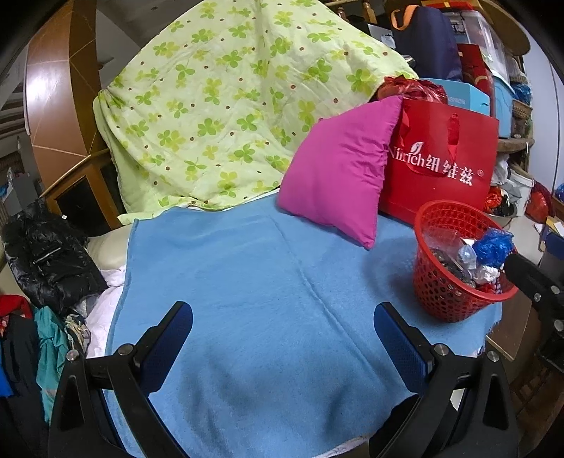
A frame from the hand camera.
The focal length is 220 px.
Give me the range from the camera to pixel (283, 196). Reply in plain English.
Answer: From the viewpoint of this photo, pixel (283, 196) is 67.6 centimeters away.
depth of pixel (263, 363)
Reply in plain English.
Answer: From where the picture was taken, pixel (263, 363) is about 31.3 centimeters away.
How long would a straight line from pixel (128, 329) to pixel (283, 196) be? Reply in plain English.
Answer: Measured point to point, pixel (128, 329) and pixel (283, 196) are 59.3 centimeters apart.
